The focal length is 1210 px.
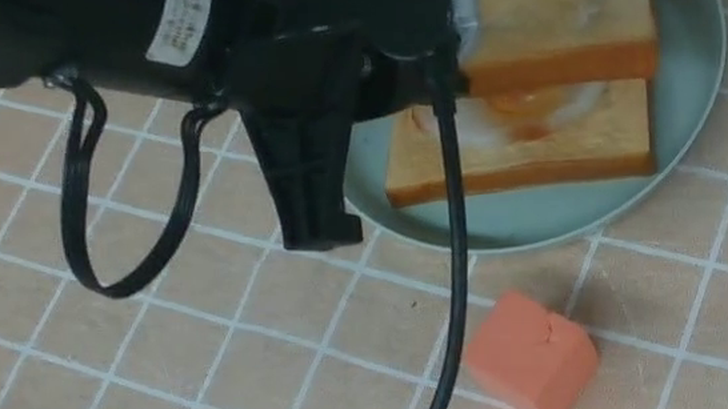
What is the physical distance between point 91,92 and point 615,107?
0.230 m

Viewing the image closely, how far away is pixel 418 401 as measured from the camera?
496 millimetres

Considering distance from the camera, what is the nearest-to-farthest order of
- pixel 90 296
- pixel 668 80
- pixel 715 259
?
pixel 715 259 → pixel 668 80 → pixel 90 296

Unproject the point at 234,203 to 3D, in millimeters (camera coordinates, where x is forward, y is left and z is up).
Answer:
(583, 62, 0)

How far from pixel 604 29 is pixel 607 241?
0.087 meters

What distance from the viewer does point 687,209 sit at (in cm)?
49.3

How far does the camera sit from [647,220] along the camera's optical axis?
49.7 centimetres

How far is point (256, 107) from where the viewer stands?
15.41 inches

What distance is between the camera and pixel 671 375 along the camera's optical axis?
18.17 inches

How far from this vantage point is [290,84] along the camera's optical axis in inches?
15.12

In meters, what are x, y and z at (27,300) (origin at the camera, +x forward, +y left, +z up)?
(0.603, 0.165, -0.047)

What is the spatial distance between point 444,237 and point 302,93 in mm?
147

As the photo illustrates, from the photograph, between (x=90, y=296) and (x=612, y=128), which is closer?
(x=612, y=128)

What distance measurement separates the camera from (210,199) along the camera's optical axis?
0.590 metres

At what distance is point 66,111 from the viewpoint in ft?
2.148

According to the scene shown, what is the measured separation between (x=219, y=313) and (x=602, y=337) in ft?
0.586

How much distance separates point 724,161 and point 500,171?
93mm

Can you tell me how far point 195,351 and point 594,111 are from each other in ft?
0.681

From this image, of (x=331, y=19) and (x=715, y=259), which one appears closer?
(x=331, y=19)

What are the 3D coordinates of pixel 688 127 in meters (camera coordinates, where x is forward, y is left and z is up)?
(0.498, -0.135, 0.032)

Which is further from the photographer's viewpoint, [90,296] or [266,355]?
[90,296]

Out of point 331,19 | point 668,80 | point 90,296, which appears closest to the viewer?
point 331,19

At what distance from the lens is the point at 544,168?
0.498m
